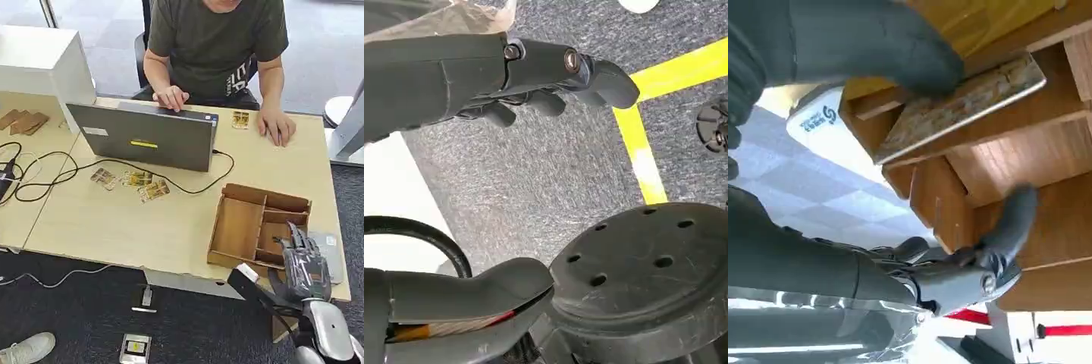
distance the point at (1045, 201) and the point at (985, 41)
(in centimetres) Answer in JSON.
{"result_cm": 12}

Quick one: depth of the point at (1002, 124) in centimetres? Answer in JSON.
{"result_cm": 13}

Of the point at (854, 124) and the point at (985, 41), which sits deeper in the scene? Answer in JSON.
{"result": "point at (854, 124)"}

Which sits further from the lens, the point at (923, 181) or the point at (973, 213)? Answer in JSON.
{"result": "point at (973, 213)"}

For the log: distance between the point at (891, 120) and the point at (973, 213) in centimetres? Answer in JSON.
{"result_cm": 10}

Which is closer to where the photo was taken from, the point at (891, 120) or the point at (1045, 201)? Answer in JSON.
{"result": "point at (891, 120)"}

